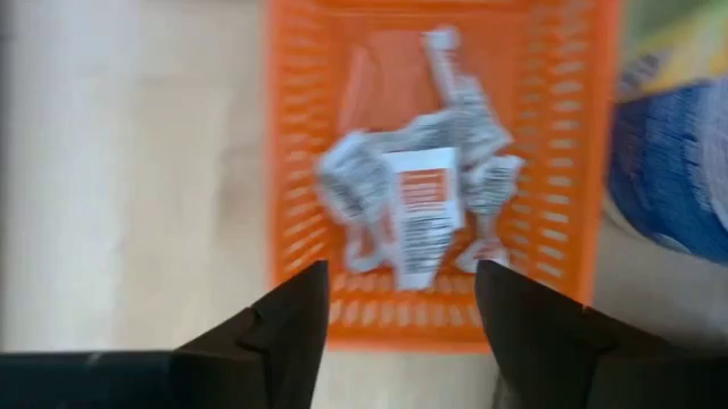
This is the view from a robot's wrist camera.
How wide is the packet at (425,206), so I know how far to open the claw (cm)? about 3.2 cm
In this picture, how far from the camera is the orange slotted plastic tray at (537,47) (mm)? about 156 mm
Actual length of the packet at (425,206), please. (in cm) about 6.1 cm
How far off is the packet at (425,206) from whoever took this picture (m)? about 0.161 m
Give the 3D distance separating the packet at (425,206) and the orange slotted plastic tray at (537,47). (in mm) about 83 mm
